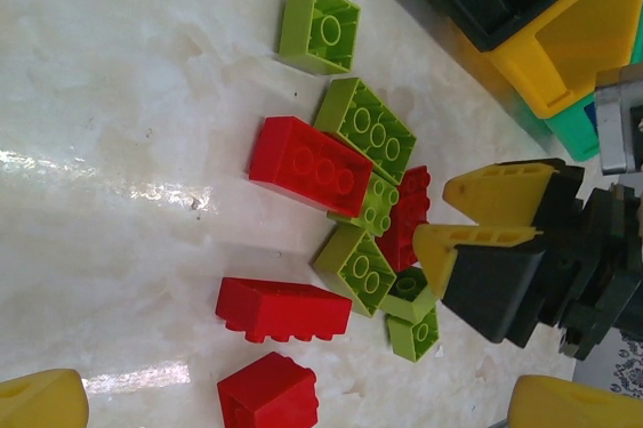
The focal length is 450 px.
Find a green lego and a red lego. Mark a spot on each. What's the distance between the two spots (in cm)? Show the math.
Green lego: at (320, 19), depth ≈ 20.5 cm
Red lego: at (270, 404), depth ≈ 21.2 cm
Offset across the image ≈ 18.0 cm
Depth offset = 21.2 − 20.5 = 0.7 cm
Straight-line distance = √(offset across the image² + depth offset²) = √(18.0² + 0.7²) = 18.0 cm
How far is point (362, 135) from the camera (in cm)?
24.4
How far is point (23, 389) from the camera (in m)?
0.08
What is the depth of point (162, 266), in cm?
19.6
